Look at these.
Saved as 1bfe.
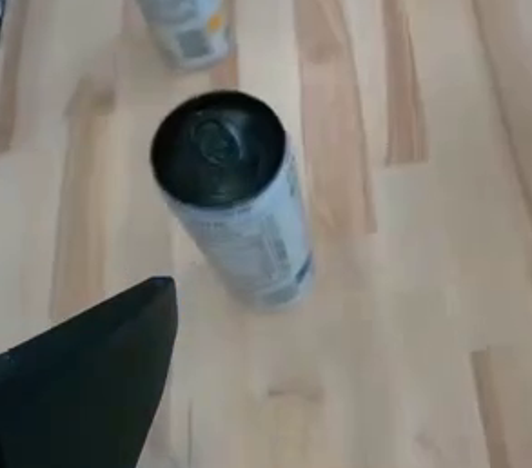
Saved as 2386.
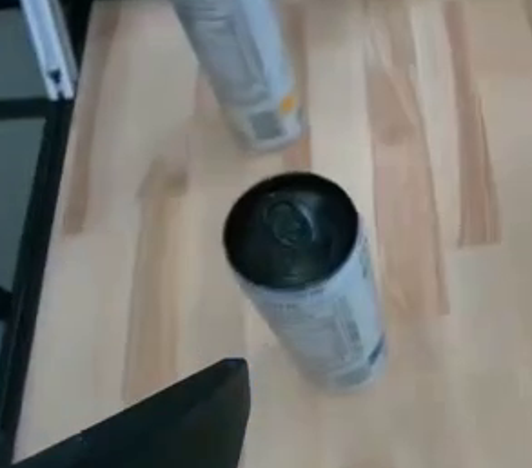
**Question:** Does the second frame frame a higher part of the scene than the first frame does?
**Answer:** yes

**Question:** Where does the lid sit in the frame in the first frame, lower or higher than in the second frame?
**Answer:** higher

